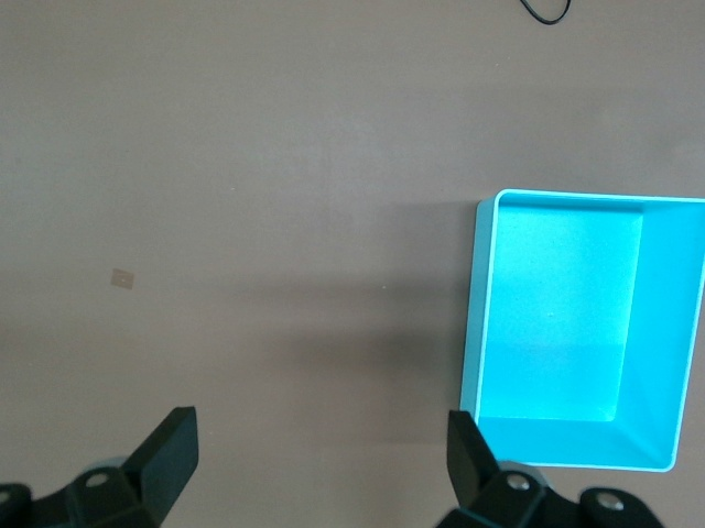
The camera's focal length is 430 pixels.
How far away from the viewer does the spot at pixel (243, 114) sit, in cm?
54.6

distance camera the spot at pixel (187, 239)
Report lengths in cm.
56.7

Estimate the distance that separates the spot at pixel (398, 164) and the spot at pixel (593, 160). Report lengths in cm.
25.5

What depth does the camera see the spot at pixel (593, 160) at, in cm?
55.2

